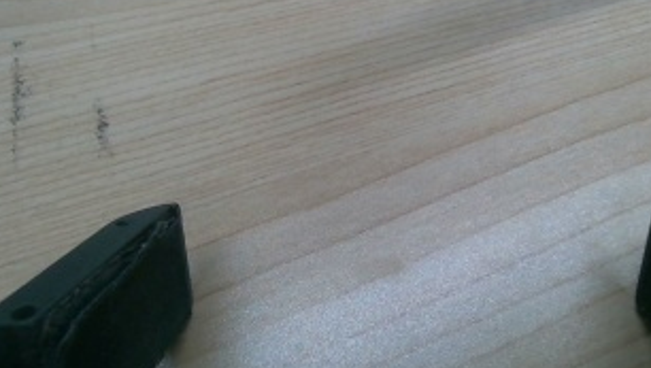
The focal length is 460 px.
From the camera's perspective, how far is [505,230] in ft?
0.342

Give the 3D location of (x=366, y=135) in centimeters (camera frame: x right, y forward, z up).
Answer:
(1.1, 11.8, 1.2)

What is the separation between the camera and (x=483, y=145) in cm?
11.4

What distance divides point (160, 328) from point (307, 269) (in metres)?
0.034

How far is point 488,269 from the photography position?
101 mm

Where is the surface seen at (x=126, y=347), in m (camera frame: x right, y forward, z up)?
(-0.030, 0.071, -0.025)

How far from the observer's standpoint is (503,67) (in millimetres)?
125

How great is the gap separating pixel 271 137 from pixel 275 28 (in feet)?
0.123

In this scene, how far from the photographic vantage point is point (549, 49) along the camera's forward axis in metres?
0.127

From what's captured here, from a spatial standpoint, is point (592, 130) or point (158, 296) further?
point (592, 130)

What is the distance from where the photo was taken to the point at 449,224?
106 millimetres

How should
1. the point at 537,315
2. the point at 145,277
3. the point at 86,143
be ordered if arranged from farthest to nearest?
the point at 86,143, the point at 537,315, the point at 145,277

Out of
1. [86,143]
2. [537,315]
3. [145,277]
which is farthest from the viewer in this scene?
[86,143]

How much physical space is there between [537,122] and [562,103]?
10 millimetres

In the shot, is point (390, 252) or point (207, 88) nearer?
point (390, 252)

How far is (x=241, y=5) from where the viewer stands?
14.2 centimetres

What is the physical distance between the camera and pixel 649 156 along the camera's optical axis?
110 mm

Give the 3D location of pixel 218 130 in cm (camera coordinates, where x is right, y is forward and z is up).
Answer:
(-2.7, 12.1, 1.4)

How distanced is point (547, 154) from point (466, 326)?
4.9 cm

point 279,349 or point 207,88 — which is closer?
point 279,349

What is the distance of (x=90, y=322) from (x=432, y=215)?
0.072m

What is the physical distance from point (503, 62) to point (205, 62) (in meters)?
0.083

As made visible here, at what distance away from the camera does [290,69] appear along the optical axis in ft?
0.424
